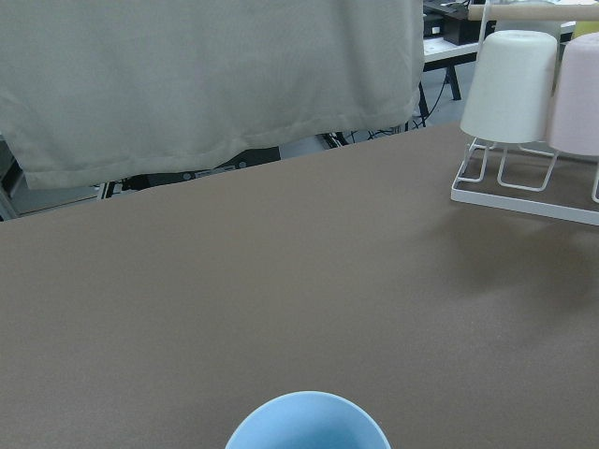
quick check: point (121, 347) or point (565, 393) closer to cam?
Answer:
point (565, 393)
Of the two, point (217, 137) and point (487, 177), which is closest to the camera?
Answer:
point (487, 177)
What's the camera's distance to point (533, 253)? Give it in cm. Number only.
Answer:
38.5
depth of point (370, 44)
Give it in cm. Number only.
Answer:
107.1
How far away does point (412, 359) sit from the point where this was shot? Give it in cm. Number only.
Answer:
31.5
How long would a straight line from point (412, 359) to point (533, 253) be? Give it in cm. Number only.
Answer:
16.1
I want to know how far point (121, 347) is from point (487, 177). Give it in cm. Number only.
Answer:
40.8
